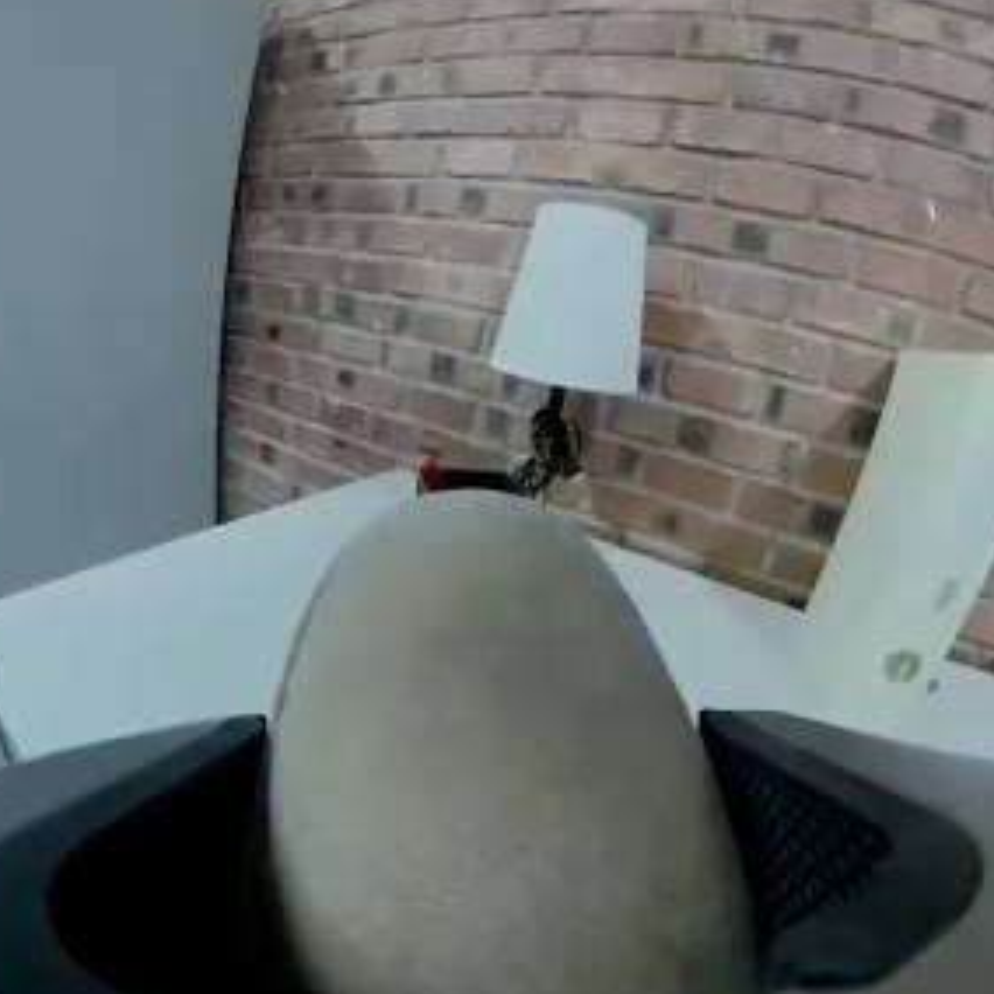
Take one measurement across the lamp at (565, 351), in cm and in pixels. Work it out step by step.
Real span ≈ 30.2 cm
Edges: (559, 479), (572, 206)
Span in the image = √((572 - 559)² + (479 - 206)²) = 273 px
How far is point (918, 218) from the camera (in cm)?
46.5
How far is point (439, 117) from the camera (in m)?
0.686
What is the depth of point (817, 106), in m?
0.485
